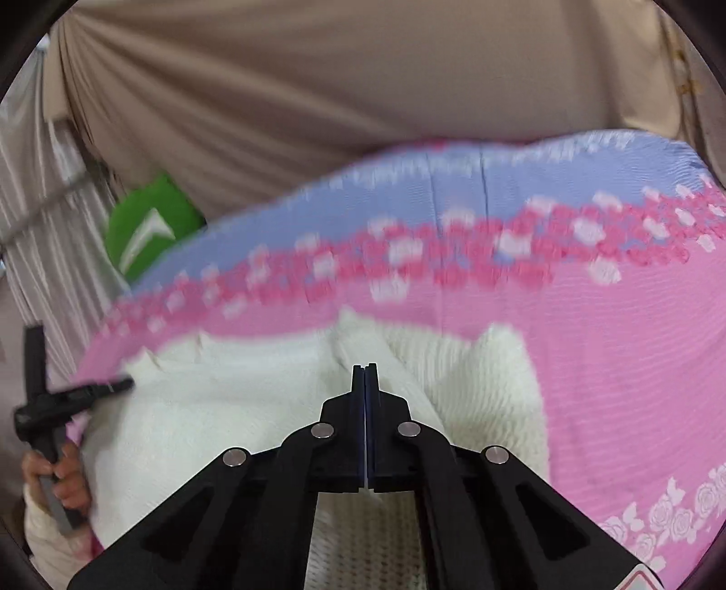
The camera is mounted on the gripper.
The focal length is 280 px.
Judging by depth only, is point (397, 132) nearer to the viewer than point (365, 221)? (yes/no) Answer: no
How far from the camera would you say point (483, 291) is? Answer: 20.6 cm
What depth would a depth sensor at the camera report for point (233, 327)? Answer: 29.0 cm
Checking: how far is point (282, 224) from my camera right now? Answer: 42.1 cm
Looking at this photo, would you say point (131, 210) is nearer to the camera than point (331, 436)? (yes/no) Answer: no
